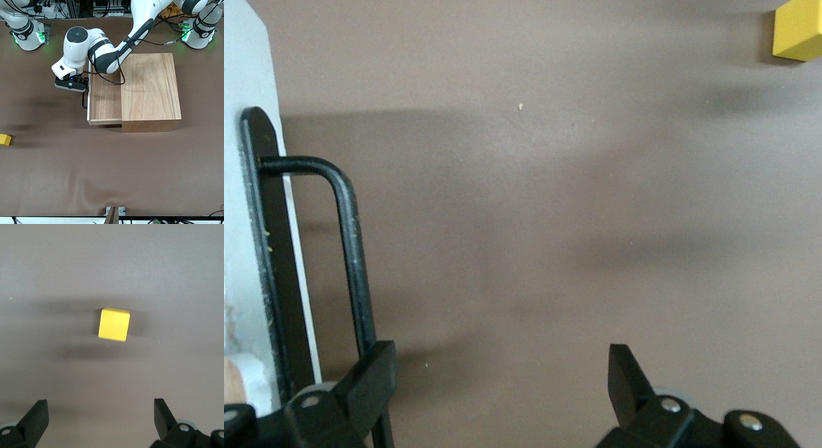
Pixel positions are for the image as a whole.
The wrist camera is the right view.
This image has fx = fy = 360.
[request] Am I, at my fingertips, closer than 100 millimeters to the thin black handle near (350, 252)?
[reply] Yes.
